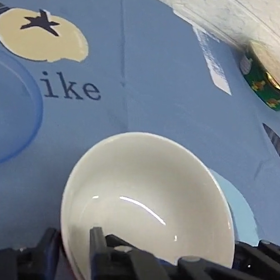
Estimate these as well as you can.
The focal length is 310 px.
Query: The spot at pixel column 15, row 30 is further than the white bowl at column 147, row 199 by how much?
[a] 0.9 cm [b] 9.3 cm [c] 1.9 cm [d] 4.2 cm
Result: [b]
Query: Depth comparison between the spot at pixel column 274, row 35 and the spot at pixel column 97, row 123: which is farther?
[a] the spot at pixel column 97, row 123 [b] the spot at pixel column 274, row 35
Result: [b]
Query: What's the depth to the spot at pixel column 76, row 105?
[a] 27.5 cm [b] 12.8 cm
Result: [a]
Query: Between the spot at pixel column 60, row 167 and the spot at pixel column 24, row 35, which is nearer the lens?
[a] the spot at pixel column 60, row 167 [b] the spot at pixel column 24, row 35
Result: [a]
